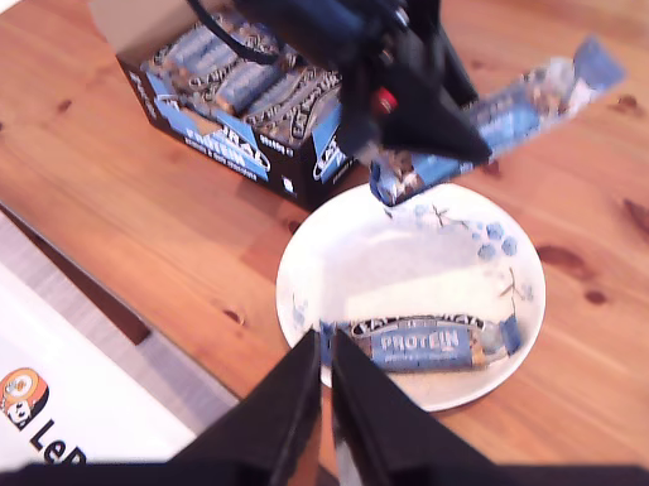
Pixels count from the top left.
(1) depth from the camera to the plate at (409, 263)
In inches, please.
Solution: 18.3 in
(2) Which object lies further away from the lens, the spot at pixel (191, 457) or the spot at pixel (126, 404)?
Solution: The spot at pixel (126, 404)
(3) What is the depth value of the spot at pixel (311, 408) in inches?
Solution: 4.1 in
